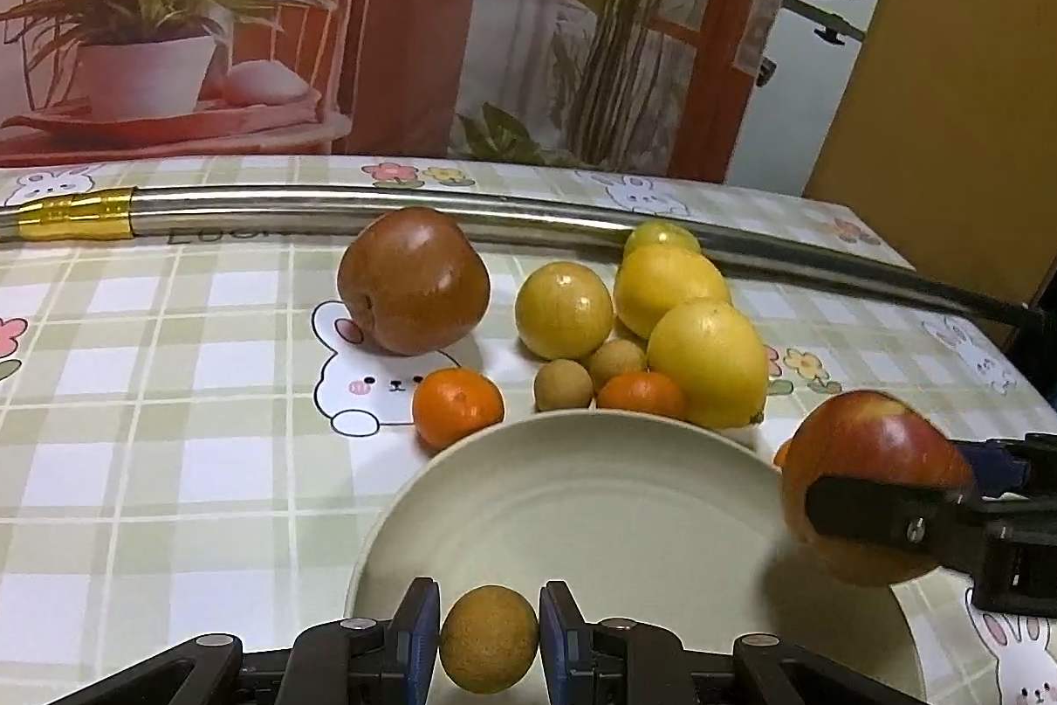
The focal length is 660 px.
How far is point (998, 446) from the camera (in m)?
0.180
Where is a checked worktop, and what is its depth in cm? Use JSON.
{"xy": [62, 461], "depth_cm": 21.9}
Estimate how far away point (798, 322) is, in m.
0.400
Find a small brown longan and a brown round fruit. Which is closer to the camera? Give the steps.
Small brown longan: at (490, 651), depth ≈ 13.9 cm
Brown round fruit: at (413, 279), depth ≈ 26.5 cm
Compare the depths: 13.9 < 26.5
Answer: small brown longan
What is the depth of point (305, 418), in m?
0.261
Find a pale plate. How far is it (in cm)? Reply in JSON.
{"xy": [638, 514], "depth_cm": 24.5}
